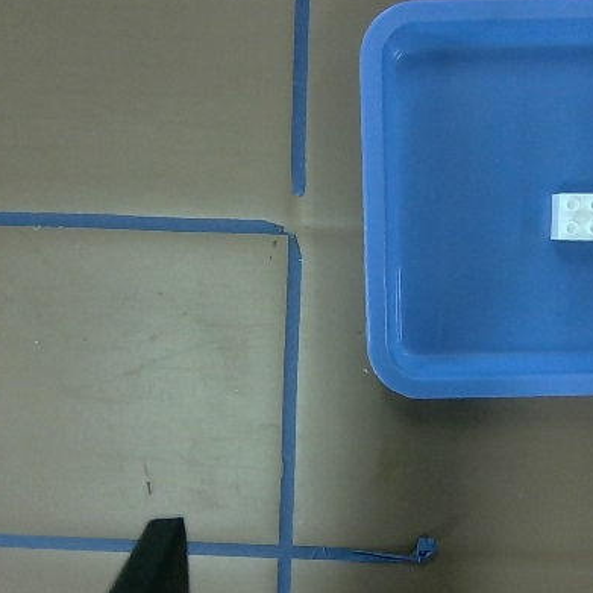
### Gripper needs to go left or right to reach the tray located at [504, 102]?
right

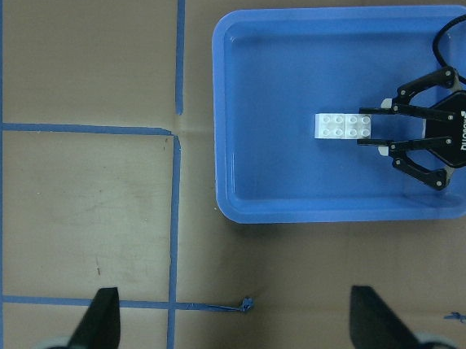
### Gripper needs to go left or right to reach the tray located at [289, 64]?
right

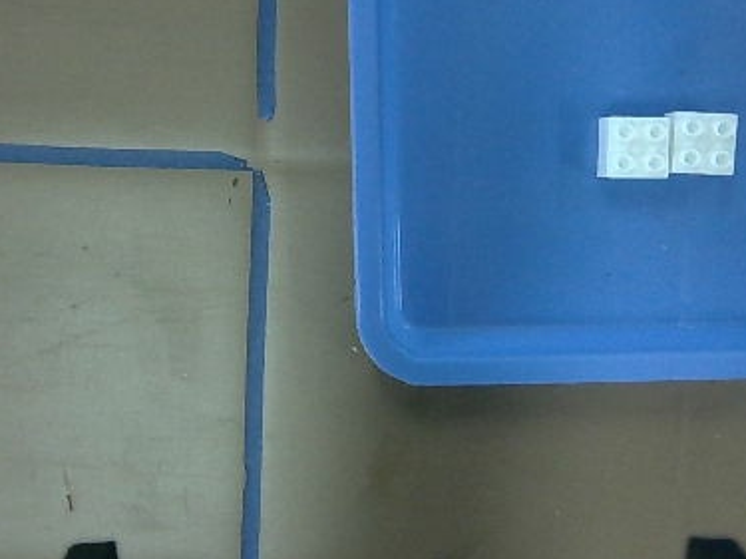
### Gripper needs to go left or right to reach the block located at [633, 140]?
right

